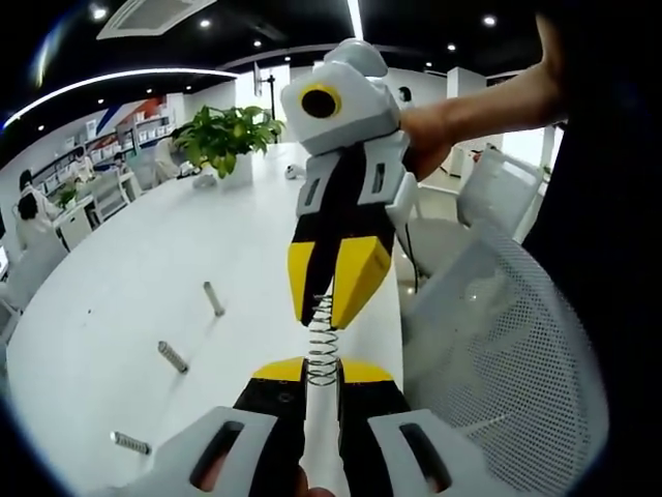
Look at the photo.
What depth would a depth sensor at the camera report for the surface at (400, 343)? 0.25 meters
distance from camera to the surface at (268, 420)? 0.05 meters
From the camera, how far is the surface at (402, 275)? 1.40 meters
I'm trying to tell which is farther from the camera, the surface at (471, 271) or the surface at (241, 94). The surface at (241, 94)
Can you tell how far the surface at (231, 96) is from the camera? 4.55 meters
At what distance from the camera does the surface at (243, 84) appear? 4.34 meters
